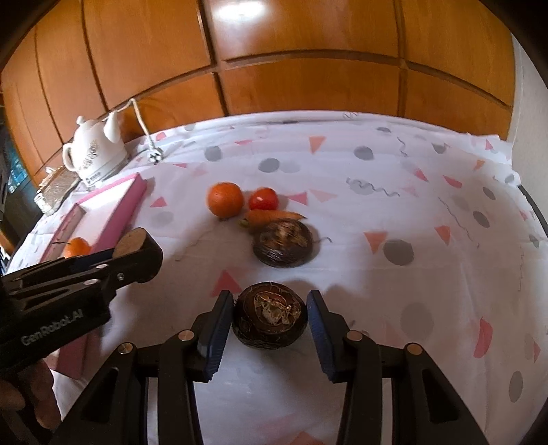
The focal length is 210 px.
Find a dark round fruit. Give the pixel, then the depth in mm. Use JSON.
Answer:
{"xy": [271, 320], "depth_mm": 106}

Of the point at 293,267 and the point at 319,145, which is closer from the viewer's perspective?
the point at 293,267

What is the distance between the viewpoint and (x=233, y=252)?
0.183 m

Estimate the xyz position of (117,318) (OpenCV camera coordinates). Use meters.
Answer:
(-0.136, 0.071, 0.142)

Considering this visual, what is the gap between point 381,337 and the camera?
0.378 feet

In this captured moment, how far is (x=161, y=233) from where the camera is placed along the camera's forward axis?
0.695 feet

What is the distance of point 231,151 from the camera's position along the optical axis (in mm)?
299

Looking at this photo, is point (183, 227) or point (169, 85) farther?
point (169, 85)

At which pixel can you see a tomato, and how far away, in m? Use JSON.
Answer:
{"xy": [263, 199], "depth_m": 0.200}

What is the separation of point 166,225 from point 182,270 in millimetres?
75

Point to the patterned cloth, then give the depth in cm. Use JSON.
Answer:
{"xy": [411, 212], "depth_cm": 18.7}

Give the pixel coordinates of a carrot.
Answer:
(271, 216)

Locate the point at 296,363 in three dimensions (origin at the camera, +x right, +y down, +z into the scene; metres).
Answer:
(0.017, 0.077, 0.114)

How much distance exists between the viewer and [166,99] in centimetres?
37.9

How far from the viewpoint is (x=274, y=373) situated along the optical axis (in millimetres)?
111

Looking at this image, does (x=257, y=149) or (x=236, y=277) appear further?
(x=257, y=149)

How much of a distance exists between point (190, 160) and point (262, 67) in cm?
24.0

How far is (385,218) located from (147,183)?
13.22 inches

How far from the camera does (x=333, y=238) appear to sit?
7.08 inches

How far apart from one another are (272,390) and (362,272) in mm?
108

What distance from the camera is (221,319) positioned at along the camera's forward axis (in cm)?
8.9
